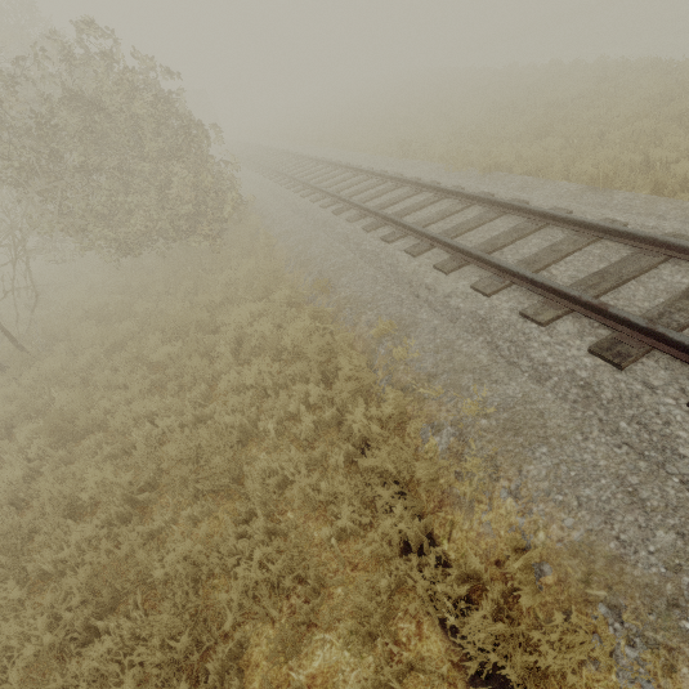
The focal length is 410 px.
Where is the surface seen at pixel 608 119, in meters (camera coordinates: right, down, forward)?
(7.83, -6.69, 11.71)

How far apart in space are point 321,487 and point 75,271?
16.4m

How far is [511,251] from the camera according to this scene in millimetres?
6257

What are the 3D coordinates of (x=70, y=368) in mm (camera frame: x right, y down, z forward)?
(-5330, 458, 8266)

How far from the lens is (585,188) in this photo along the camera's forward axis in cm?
765

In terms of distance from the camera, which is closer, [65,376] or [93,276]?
[65,376]

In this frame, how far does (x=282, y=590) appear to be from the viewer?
378 cm

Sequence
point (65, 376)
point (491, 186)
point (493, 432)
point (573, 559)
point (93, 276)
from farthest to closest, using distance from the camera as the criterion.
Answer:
point (93, 276), point (491, 186), point (65, 376), point (493, 432), point (573, 559)

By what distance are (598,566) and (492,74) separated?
98.4ft

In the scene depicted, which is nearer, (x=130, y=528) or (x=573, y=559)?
(x=573, y=559)

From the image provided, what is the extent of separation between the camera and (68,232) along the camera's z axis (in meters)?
9.28

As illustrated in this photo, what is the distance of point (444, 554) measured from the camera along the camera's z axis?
3.75 meters

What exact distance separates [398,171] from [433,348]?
337 inches

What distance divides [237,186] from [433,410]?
38.8 ft

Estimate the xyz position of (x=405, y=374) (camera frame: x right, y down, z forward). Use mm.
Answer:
(766, 360, 5129)

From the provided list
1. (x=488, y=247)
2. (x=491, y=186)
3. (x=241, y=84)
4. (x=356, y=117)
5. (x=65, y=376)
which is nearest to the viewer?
(x=488, y=247)

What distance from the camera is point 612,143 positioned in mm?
9962

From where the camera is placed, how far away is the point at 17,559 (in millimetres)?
5010

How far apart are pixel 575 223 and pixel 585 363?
3068 millimetres

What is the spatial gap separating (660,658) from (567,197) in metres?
7.27
